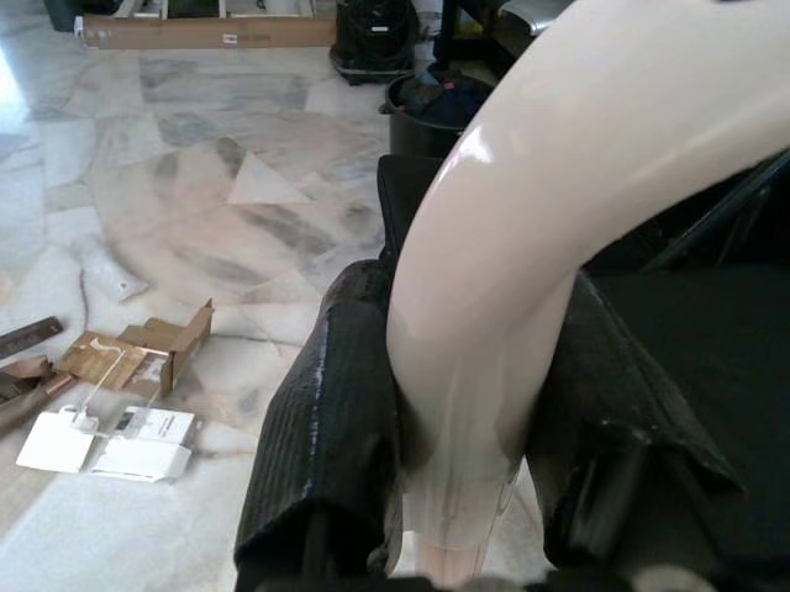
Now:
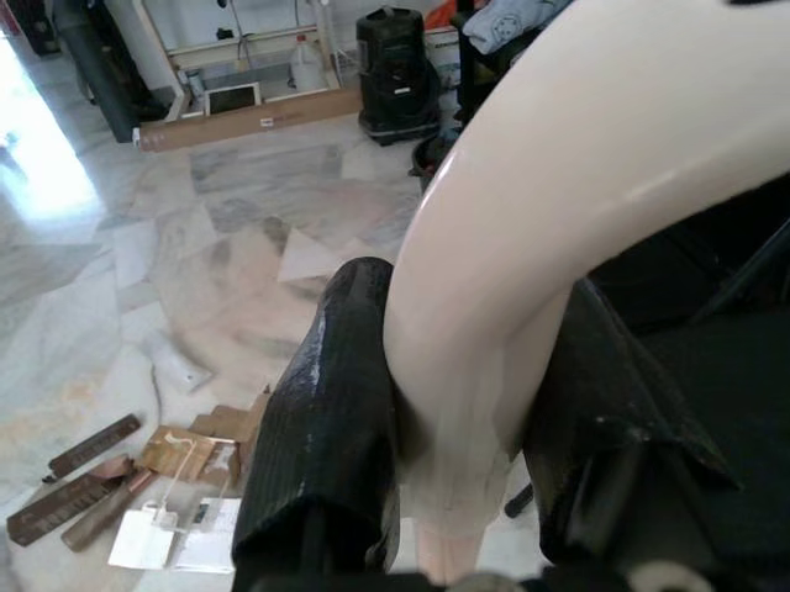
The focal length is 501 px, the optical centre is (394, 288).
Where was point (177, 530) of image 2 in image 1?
[97, 434]
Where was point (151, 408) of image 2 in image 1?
[76, 313]
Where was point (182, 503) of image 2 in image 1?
[104, 410]
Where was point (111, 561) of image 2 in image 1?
[19, 462]
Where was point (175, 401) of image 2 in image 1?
[105, 308]
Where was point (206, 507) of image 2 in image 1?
[131, 415]
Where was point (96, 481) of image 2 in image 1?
[8, 380]
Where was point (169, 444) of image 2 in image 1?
[95, 351]
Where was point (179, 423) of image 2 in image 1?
[107, 331]
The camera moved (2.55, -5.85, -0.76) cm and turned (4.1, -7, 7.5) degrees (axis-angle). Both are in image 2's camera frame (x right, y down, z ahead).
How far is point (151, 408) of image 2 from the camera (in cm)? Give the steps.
Same point in image 1: (76, 313)
Lens distortion: small
With the camera's turn undone = (76, 313) rotated by (-4.1, 7, -7.5) degrees = (161, 381)
Shift in y = 381 - 408 = -27 px
Pixels from centre = 381 - 288 = 93 px
Depth = (focal length * move down - pixels from centre * move ahead) / shift = (501 * (-5.85) - 93 * (-0.76)) / (-27) = (-2930.85 - (-70.68)) / (-27) = -2860.17 / (-27) = 105.9 cm
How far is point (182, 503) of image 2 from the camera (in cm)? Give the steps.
Same point in image 1: (104, 410)
Lens distortion: small
With the camera's turn undone = (104, 410) rotated by (-4.1, 7, -7.5) degrees = (195, 472)
Shift in y = 472 - 503 = -31 px
Pixels from centre = 472 - 288 = 184 px
Depth = (focal length * move down - pixels from centre * move ahead) / shift = (501 * (-5.85) - 184 * (-0.76)) / (-31) = (-2930.85 - (-139.84)) / (-31) = -2791.01 / (-31) = 90.0 cm
